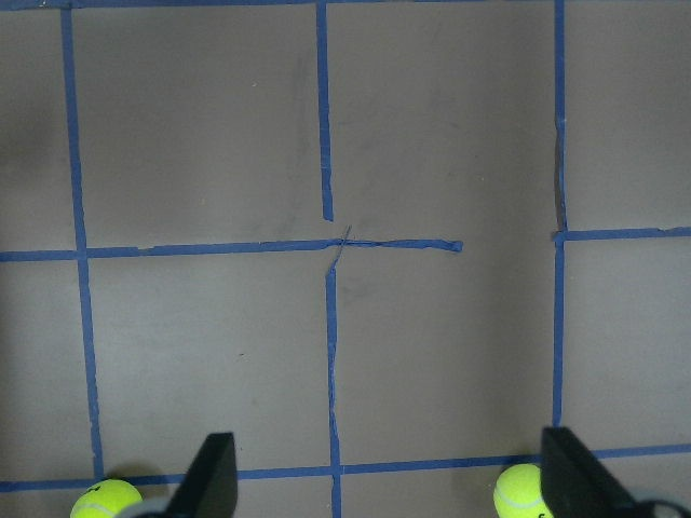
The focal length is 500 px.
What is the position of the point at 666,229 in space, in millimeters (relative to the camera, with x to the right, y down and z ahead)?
(332, -33, 518)

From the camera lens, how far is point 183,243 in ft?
1.620

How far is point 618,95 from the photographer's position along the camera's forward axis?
1.645ft

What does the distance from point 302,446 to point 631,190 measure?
429mm

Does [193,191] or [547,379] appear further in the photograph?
[547,379]

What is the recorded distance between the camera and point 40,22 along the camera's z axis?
0.467 meters

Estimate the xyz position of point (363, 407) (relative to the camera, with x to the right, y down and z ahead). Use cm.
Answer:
(1.7, 15.2, 52.1)

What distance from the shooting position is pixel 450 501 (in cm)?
53.6

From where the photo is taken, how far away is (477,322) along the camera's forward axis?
518 mm

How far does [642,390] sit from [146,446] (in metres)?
0.525

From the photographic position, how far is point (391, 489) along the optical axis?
0.531 metres

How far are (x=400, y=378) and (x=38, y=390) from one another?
0.365 m

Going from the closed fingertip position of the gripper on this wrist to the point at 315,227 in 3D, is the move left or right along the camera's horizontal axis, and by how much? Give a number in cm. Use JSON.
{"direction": "left", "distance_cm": 4.3}

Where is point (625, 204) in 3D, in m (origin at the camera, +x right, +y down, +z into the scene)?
(0.286, -0.058, 0.513)

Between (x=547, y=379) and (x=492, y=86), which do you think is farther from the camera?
(x=547, y=379)

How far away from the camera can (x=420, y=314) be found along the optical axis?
514mm

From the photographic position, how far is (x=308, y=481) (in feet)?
1.724

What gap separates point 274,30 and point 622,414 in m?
0.534

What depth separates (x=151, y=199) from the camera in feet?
1.601

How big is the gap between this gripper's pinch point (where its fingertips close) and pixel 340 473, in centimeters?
40.2

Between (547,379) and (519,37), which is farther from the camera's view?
(547,379)

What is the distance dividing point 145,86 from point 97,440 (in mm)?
356

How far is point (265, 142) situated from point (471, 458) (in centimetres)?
39.0

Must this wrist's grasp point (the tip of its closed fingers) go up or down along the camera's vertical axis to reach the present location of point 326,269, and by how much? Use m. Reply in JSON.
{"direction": "up", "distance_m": 0.049}

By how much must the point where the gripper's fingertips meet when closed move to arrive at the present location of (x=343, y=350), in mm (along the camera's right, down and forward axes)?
(-15, 34, 353)
